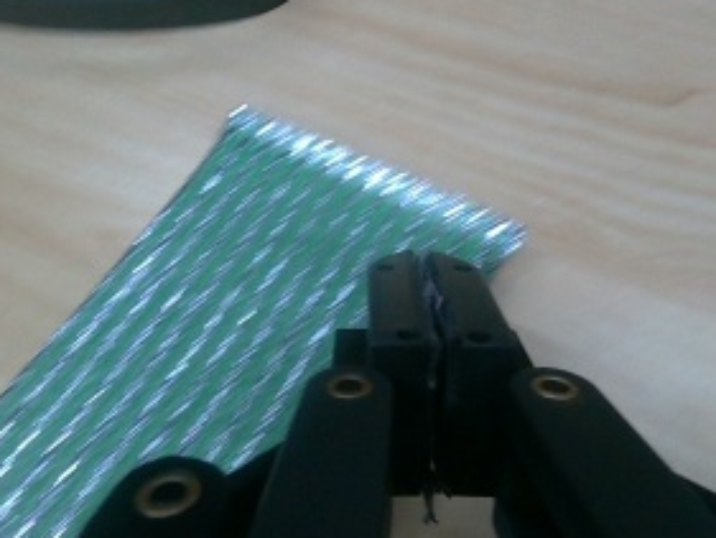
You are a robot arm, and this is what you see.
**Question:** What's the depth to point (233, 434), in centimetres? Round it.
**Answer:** 13 cm

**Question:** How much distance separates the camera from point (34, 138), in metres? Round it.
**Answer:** 0.18 m

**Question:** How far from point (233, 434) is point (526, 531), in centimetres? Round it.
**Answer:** 8 cm

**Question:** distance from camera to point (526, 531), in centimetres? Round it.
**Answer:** 7 cm

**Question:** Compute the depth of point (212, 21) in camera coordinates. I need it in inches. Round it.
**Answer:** 8 in

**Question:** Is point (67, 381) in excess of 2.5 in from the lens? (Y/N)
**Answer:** Y

